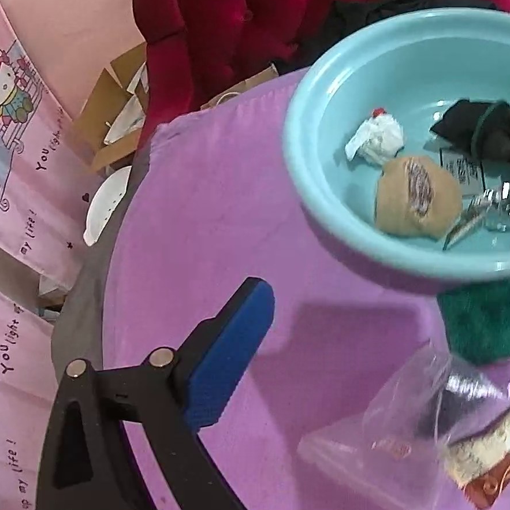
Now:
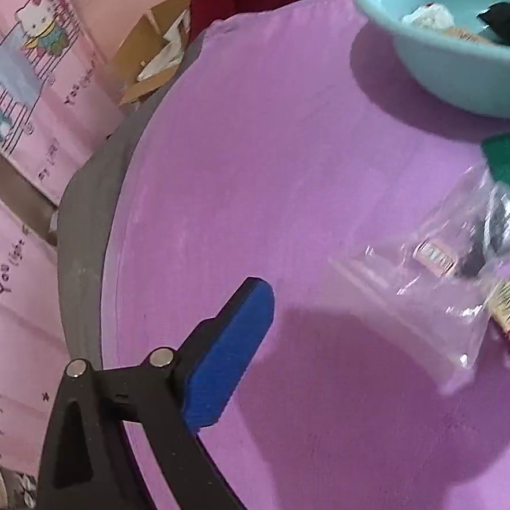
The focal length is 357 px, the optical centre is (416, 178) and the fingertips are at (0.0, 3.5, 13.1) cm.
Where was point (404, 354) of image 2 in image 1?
[371, 502]
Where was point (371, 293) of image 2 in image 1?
[336, 464]
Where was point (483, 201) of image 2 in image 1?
[435, 382]
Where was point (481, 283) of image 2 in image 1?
[436, 451]
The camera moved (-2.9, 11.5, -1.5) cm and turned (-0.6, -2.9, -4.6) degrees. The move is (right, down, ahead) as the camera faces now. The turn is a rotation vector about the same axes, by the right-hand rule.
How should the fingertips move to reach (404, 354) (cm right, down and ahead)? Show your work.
In image 1: (371, 502)
Lens distortion: too large to triangulate
Estimated depth ≈ 18.7 cm
Right of the camera ≈ -0.7 cm
Down from the camera ≈ 10.1 cm
From the fingertips = (right, down, depth) - fingertips = (-0.7, 10.1, 18.7) - (0.0, 3.5, 13.1) = (-0.7, 6.6, 5.6) cm
Would the fingertips close on that exact spot? no
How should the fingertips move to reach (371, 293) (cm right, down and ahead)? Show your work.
In image 1: (336, 464)
Lens distortion: too large to triangulate
Estimated depth ≈ 18.7 cm
Right of the camera ≈ -2.5 cm
Down from the camera ≈ 6.3 cm
From the fingertips = (right, down, depth) - fingertips = (-2.5, 6.3, 18.7) - (0.0, 3.5, 13.1) = (-2.5, 2.8, 5.6) cm
Would the fingertips close on that exact spot? no
